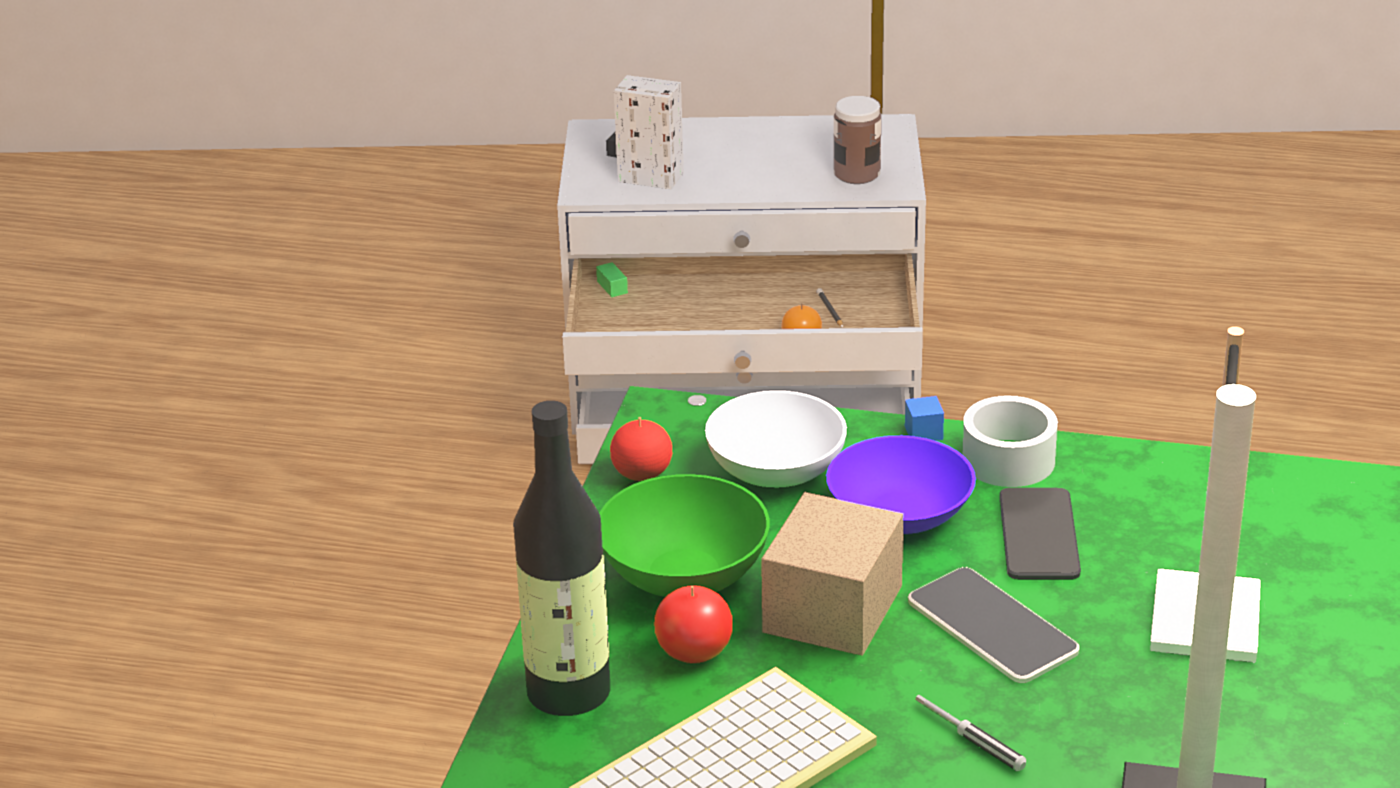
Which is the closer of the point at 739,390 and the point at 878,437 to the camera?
the point at 878,437

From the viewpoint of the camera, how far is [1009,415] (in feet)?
8.452

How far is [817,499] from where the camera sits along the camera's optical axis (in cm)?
236.3

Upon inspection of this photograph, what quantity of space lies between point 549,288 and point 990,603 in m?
2.460

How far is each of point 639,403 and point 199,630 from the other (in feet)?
4.707

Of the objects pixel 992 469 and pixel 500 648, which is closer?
pixel 992 469

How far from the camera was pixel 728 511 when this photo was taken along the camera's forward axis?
2444mm

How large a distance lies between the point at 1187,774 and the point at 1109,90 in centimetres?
321.1

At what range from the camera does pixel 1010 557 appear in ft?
7.903

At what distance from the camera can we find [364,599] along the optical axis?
3922mm

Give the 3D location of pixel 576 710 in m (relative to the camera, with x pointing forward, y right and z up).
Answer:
(2.239, -0.110, -0.282)

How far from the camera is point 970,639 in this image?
90.75 inches

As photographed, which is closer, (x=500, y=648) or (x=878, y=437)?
(x=878, y=437)

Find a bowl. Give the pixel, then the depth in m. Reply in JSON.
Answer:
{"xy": [683, 532], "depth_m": 2.452}

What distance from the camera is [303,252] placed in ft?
15.925

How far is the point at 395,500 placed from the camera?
163.22 inches

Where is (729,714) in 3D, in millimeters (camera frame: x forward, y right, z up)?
(2211, 26, -282)

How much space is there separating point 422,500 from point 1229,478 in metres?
2.386
